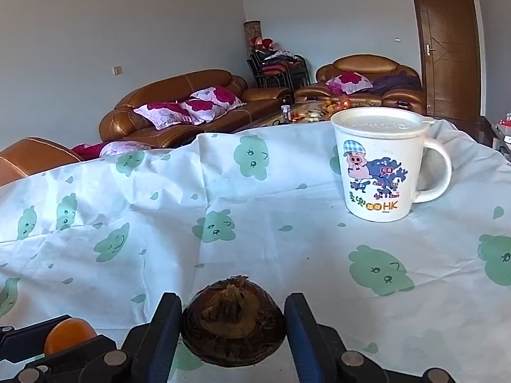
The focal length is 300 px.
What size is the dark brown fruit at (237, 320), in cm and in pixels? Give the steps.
Actual span ≈ 3.8 cm
Edge pixels: (194, 353), (270, 296)
Span in pixels = √((270 − 194)² + (353 − 296)²) = 95 px
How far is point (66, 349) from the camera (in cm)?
12.2
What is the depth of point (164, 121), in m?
2.375
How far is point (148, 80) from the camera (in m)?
2.911
